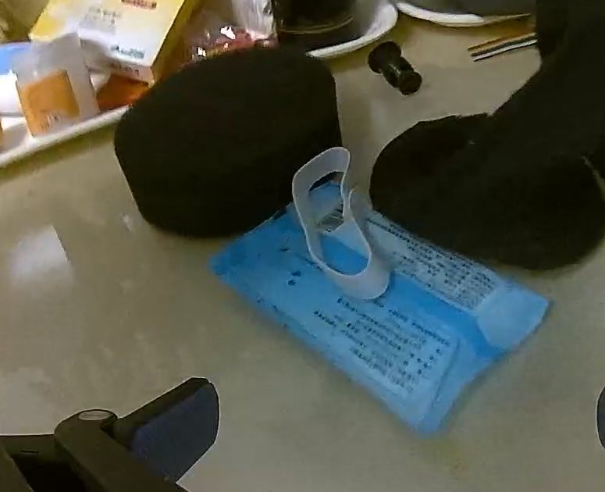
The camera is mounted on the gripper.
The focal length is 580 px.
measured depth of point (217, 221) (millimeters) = 289
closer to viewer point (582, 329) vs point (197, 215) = point (582, 329)
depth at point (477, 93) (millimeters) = 346
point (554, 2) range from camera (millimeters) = 218
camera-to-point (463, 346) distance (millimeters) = 207
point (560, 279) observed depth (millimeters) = 236
